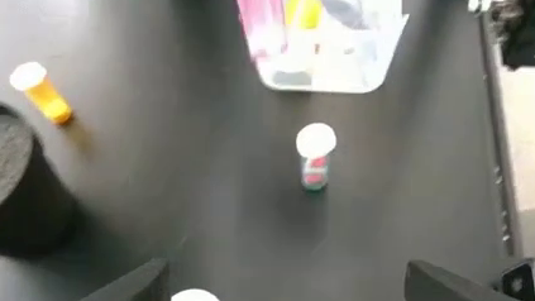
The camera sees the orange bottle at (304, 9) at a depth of 39.9cm.
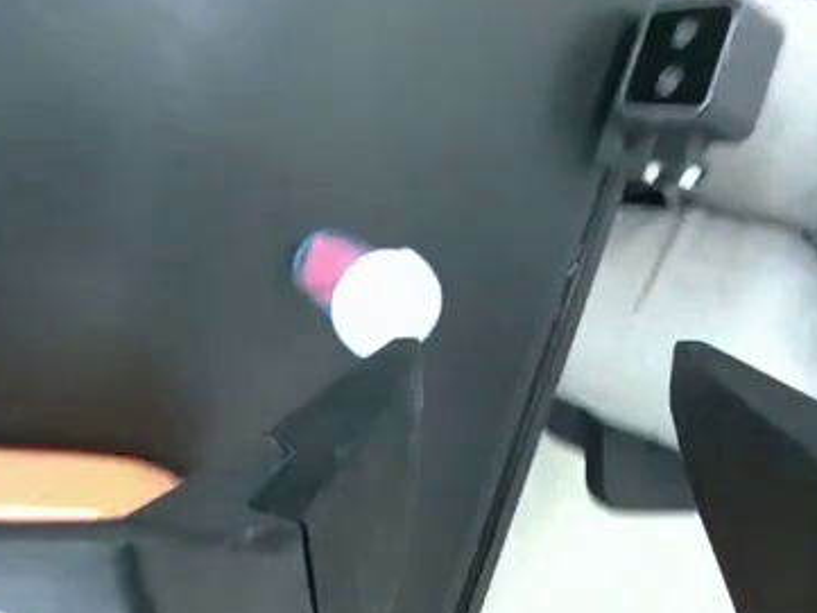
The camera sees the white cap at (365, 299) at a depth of 19.1cm.
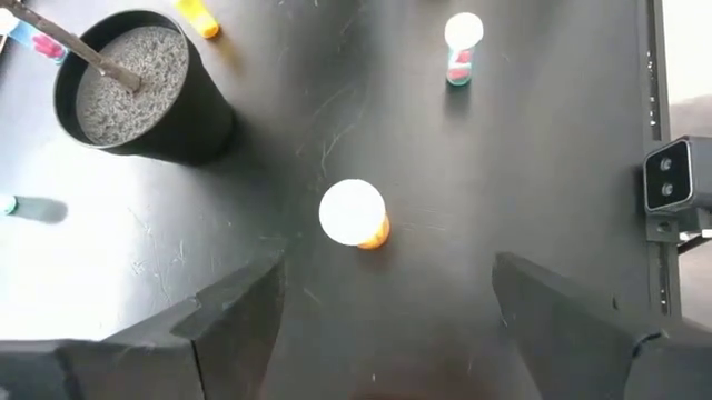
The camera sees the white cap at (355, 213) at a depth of 25.3cm.
